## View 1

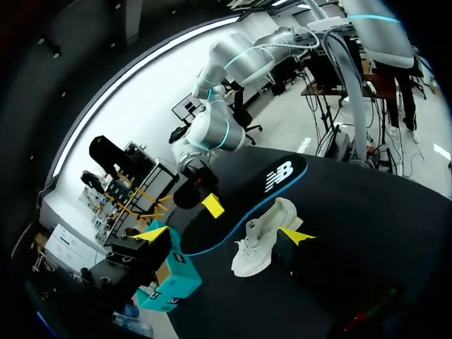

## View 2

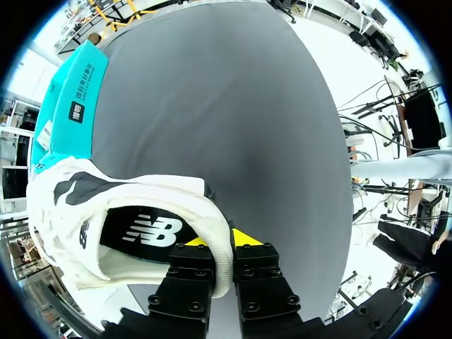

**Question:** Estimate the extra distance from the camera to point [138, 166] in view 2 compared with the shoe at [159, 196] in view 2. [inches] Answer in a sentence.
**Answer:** That's about 8.1 inches.

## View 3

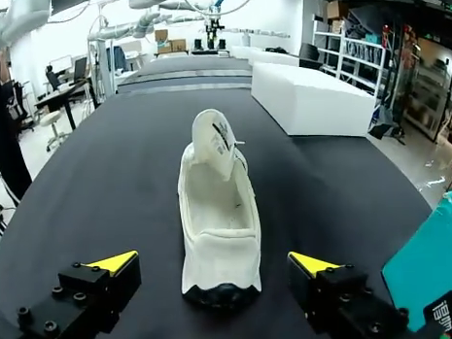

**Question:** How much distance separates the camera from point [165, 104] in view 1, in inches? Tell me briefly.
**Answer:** 108.5 inches or so.

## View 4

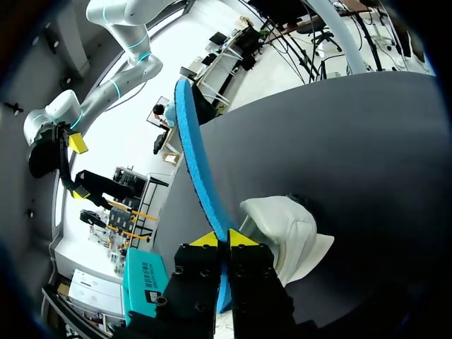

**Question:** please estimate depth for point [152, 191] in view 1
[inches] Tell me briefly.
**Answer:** About 122.1 inches.

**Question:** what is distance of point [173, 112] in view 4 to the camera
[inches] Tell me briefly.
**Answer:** 81.2 inches or so.

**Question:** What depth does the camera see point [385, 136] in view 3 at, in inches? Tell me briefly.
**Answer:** Maybe 100.5 inches.

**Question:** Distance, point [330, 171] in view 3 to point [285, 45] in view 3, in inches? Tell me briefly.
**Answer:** About 189.6 inches apart.

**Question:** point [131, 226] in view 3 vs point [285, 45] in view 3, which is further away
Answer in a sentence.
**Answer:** Point [285, 45] in view 3 is farther.

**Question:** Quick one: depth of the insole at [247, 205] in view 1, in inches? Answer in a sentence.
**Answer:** It's roughly 8.6 inches from the lens.

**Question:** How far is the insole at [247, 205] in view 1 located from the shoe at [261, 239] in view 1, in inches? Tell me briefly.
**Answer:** Looks like 7.9 inches.

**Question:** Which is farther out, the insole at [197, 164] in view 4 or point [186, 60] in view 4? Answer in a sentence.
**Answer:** My answer is point [186, 60] in view 4.

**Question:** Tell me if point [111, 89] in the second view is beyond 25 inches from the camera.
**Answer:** no

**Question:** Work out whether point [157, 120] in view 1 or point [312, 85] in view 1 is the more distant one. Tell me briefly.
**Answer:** Point [157, 120] in view 1.

